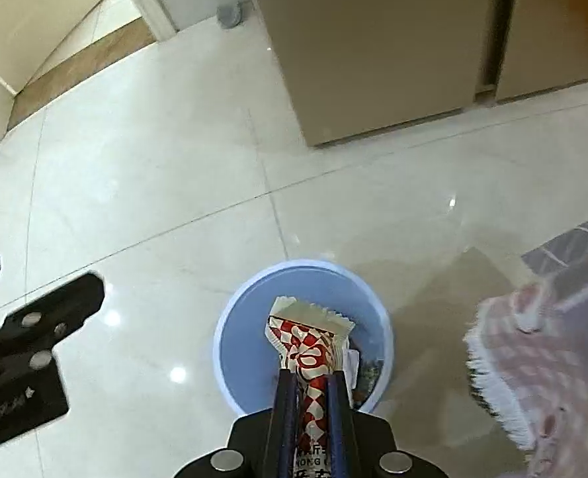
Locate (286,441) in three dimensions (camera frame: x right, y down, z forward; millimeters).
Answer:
(-2, 46, 84)

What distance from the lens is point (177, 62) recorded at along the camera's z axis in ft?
4.003

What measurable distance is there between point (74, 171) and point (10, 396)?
124.7 cm

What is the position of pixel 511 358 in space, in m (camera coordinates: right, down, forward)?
(0.162, 0.086, 0.264)

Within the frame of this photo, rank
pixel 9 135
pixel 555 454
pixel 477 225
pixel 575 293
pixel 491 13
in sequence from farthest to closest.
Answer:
pixel 9 135 > pixel 477 225 > pixel 491 13 > pixel 555 454 > pixel 575 293

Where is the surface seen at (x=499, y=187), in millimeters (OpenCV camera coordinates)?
(445, -121, 811)

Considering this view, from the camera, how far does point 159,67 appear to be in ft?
4.048

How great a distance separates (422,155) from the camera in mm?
881

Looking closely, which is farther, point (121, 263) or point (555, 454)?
point (121, 263)

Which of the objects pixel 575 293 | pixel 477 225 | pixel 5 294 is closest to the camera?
pixel 575 293

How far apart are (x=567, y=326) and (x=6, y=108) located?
2.037m

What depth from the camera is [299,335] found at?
0.418 feet

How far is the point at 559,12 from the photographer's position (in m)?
0.621

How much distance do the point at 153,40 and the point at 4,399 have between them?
1.521 m

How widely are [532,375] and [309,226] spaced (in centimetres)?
64.8

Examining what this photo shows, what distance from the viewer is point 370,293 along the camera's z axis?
1.698 feet

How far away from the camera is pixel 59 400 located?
10.1cm

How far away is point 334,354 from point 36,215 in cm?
131.0

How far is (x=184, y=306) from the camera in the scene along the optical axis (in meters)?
0.874

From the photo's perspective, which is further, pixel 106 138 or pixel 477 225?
pixel 106 138

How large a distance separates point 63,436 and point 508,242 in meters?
1.141

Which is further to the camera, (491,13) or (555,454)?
(491,13)

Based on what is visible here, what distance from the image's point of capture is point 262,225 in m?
0.904
